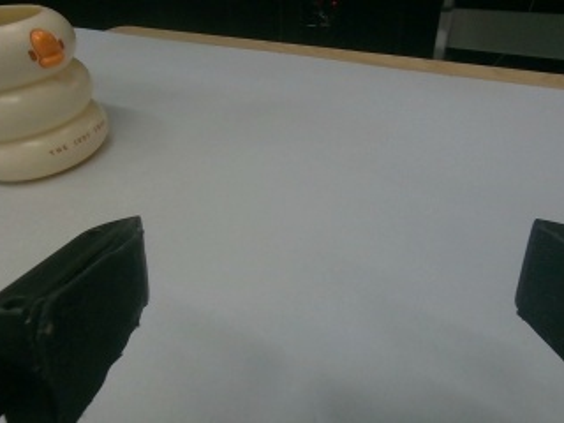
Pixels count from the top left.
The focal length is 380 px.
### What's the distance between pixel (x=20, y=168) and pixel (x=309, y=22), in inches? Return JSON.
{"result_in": 70.9}

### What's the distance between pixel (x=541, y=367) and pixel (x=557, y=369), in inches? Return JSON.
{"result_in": 0.2}

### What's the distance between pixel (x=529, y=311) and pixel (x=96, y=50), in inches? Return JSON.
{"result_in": 23.2}

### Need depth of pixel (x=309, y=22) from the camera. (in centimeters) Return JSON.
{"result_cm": 181.0}

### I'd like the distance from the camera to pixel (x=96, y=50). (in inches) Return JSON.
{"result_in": 20.7}

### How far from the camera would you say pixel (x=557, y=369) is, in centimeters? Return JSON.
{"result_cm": 14.9}

